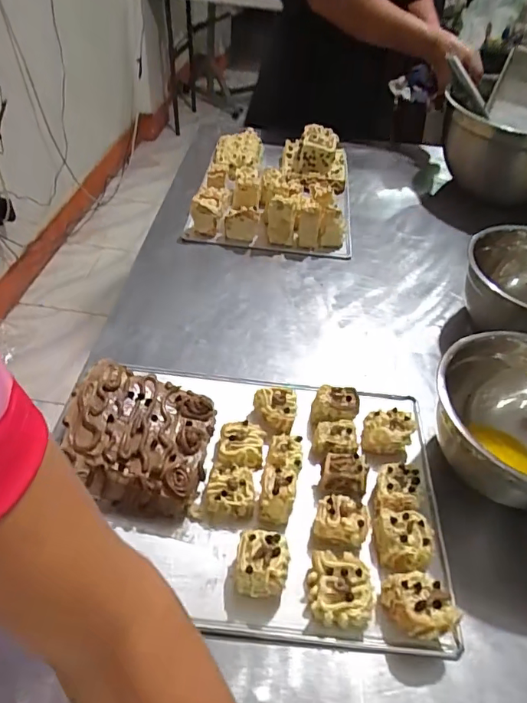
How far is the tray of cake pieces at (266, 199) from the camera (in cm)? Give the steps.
Opposite edges: (181, 236), (351, 236)
Real size: about 27.8 cm
Size in the image = 351 - 181 = 170 px
Focal length: about 480 px
Depth = focal length * real size / size in the image = 480 * 27.8 / 170 = 78.5 cm
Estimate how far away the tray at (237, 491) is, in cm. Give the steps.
Opposite edges: (60, 446), (434, 491)
Real size: about 33.1 cm
Size in the image = sqrt((434 - 60)^2 + (491 - 446)^2) = 377 px
Depth = focal length * real size / size in the image = 480 * 33.1 / 377 = 42.1 cm
